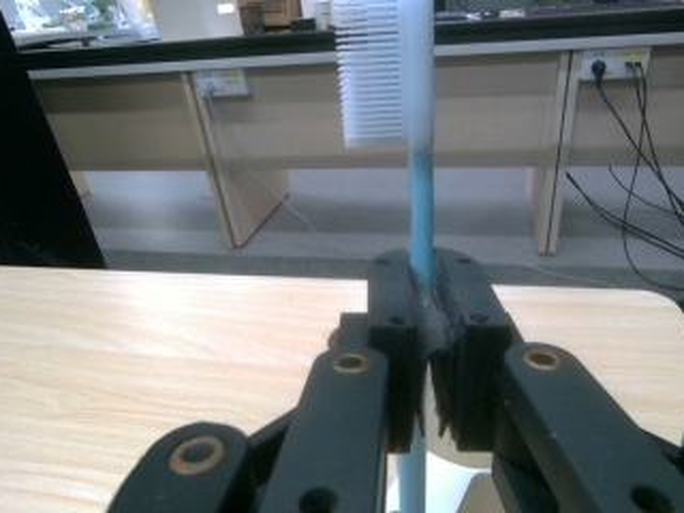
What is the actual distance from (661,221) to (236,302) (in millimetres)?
1688

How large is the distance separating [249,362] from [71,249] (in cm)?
118.4

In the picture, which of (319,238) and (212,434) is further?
(319,238)

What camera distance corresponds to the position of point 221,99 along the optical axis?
148.4 cm

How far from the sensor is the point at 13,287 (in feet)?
1.626

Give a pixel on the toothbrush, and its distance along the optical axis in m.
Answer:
(415, 118), 0.090 m

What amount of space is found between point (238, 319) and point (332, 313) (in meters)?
0.082

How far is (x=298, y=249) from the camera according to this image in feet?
5.634

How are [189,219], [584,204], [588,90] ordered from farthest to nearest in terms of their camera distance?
[189,219]
[584,204]
[588,90]

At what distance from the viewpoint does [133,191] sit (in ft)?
7.929

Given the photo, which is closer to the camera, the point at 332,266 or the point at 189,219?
the point at 332,266

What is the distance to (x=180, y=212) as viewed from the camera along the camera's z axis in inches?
82.98

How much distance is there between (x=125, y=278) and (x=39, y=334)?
91mm

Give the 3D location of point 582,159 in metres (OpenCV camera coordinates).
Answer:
(0.700, -0.283, 1.298)

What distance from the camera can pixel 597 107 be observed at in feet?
3.972

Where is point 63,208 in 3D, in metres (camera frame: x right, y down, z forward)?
(-0.727, -0.126, 1.260)

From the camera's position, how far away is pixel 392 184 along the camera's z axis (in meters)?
2.138

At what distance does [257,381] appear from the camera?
13.43 inches
